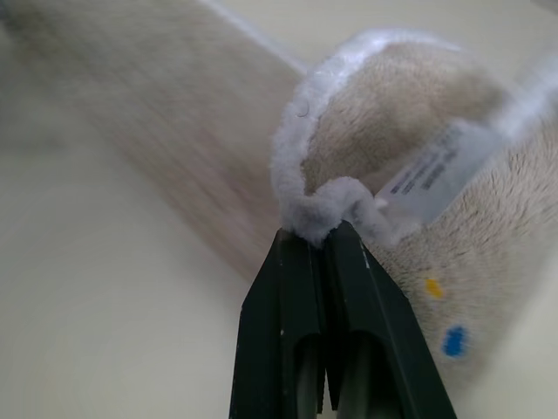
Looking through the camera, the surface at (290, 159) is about 7.9 cm away.
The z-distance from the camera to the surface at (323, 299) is 6.8 cm.
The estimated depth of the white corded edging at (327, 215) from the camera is 7.3 cm.
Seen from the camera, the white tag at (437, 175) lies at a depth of 9.7 cm.
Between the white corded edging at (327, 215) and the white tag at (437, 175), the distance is 4.4 cm.
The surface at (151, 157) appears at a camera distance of 17.6 cm.
